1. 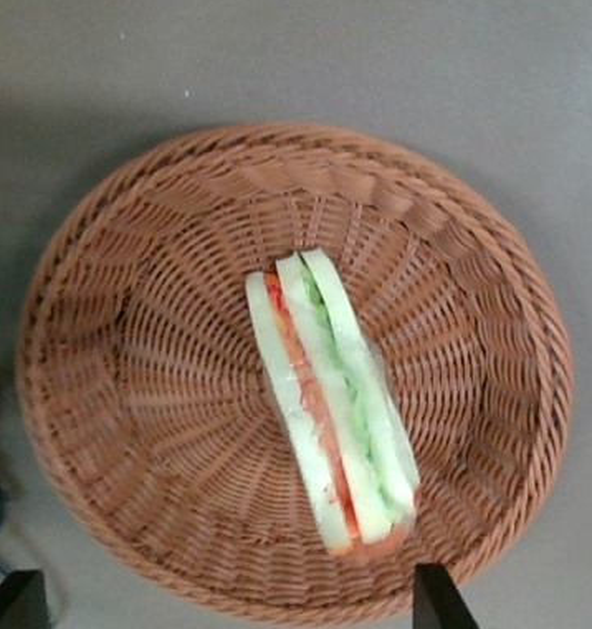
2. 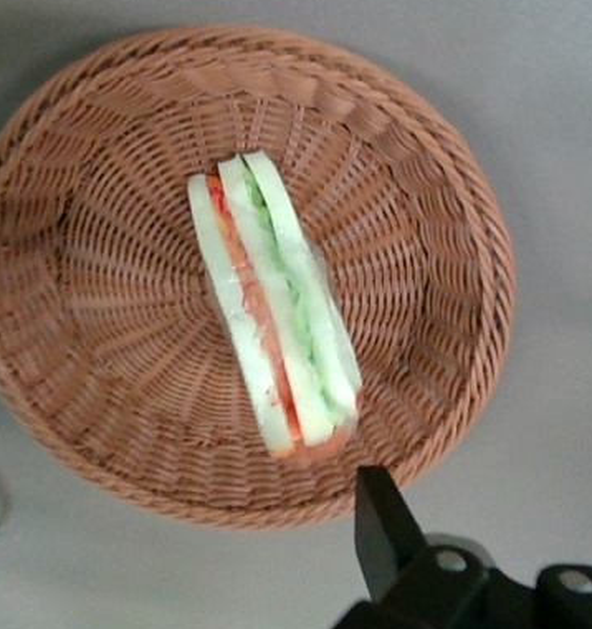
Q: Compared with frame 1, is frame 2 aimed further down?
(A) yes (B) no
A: A
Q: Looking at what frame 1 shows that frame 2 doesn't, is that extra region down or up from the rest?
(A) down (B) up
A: B
